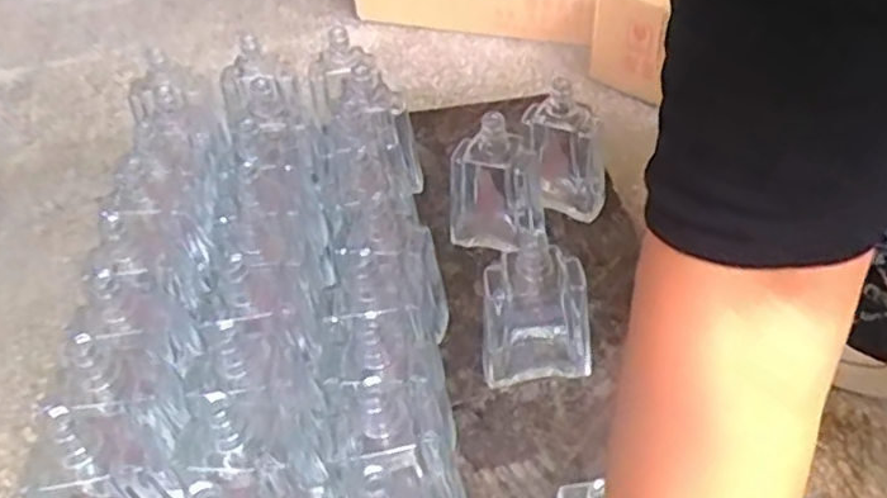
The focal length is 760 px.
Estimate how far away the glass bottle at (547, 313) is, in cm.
75.4
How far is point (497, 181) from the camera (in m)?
0.852
